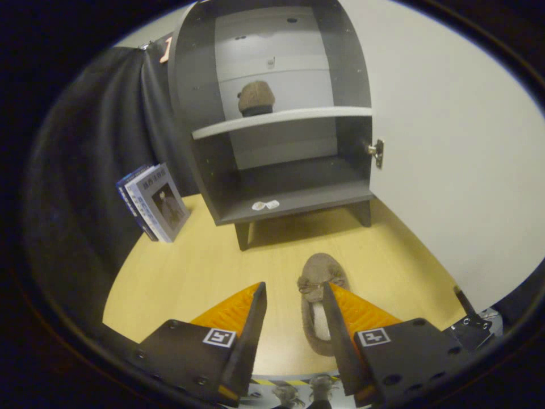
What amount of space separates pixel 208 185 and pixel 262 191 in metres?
0.151

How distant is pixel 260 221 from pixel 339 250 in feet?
0.819

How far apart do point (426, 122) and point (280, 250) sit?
41.6cm

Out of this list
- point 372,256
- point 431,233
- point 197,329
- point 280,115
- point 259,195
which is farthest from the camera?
point 259,195

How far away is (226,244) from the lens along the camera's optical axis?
0.489 meters

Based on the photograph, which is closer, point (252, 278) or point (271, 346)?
point (271, 346)

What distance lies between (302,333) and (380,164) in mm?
385

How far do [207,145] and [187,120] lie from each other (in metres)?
0.095

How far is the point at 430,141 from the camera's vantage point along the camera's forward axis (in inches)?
6.43

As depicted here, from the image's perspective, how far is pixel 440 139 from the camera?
14.3cm

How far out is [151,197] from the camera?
480mm

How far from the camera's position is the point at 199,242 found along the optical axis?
517mm

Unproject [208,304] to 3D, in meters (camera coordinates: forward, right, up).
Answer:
(0.334, -0.149, -0.244)

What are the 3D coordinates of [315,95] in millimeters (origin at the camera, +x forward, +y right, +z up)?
(470, 117, 387)

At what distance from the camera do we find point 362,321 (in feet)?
0.240

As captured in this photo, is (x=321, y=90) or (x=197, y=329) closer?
(x=197, y=329)

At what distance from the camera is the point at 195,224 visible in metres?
0.606

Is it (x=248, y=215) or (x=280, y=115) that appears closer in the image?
(x=280, y=115)

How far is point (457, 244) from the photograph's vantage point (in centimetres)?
14.2

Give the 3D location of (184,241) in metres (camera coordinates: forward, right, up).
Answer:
(0.536, -0.285, -0.130)

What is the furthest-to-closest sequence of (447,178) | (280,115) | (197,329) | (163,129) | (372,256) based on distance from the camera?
(163,129) → (372,256) → (280,115) → (447,178) → (197,329)

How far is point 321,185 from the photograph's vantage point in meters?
0.443

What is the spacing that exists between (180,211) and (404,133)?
26.93 inches
